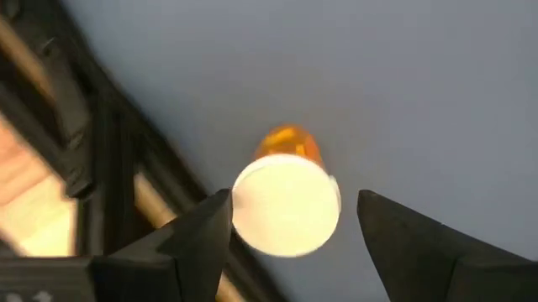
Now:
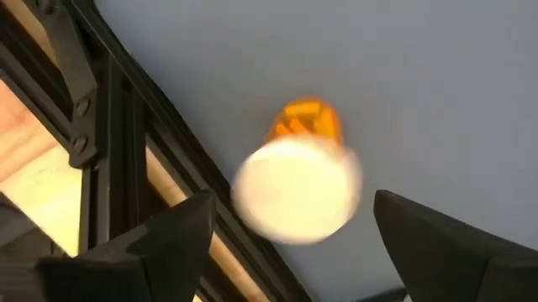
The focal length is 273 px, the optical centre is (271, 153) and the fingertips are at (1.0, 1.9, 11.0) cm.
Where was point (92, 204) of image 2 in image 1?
[83, 233]
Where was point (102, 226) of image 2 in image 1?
[94, 252]
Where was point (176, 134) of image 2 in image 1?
[166, 163]
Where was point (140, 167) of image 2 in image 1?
[129, 195]
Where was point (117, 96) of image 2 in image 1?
[109, 130]
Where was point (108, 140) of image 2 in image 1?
[101, 171]
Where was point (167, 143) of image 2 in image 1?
[158, 172]
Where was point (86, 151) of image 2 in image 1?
[79, 182]
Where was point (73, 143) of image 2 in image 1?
[68, 175]
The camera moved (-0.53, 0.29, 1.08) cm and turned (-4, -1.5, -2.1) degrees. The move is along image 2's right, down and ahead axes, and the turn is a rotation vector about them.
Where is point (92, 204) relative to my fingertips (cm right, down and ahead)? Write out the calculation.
Same point in image 1: (83, 233)
Lens distortion: small
With the camera's turn undone = (83, 233) rotated by (4, 1.5, 2.1) degrees = (94, 205)
Shift in x = 94 - 92 = 2 px, too small to triangulate
Depth by eye ~ 12.3 cm
Right of the camera = (x - centre x) * depth / focal length = (92 - 271) * 12.3 / 273 = -8.1 cm
Down from the camera = (y - centre y) * depth / focal length = (204 - 153) * 12.3 / 273 = 2.3 cm
Offset = (right, down, depth) - fingertips = (-8.1, 2.3, 12.3) - (1.0, 1.9, 11.0) = (-9.1, 0.4, 1.3) cm
Is that point where the fingertips would close? no
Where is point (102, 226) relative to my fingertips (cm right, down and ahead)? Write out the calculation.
Same point in image 1: (94, 252)
Lens distortion: small
With the camera's turn undone = (94, 252) rotated by (4, 1.5, 2.1) degrees = (105, 223)
Shift in x = 105 - 102 = 3 px, too small to triangulate
Depth by eye ~ 11.6 cm
Right of the camera ~ -7.3 cm
Down from the camera ~ 3.2 cm
Offset = (right, down, depth) - fingertips = (-7.3, 3.2, 11.6) - (1.0, 1.9, 11.0) = (-8.3, 1.3, 0.6) cm
Is that point where the fingertips would close? no
